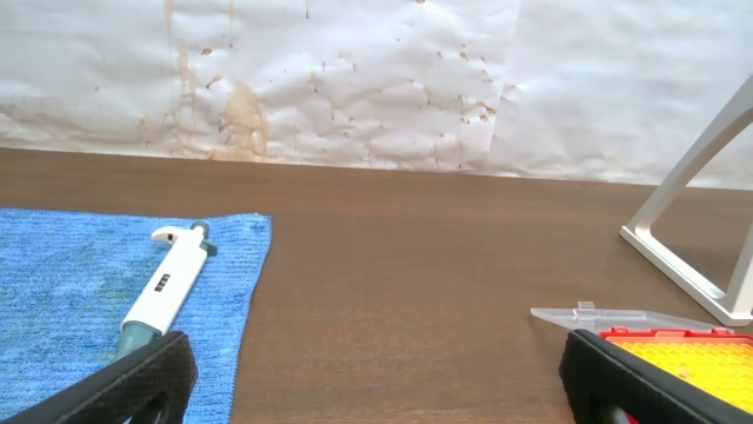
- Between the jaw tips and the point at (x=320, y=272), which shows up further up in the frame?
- The point at (x=320, y=272).
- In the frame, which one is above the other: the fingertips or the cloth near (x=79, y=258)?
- The cloth near (x=79, y=258).
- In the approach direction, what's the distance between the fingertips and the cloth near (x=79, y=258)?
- 21.7 cm.
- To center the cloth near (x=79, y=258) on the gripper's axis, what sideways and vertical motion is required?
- Left: 29.3 cm and down: 12.7 cm.
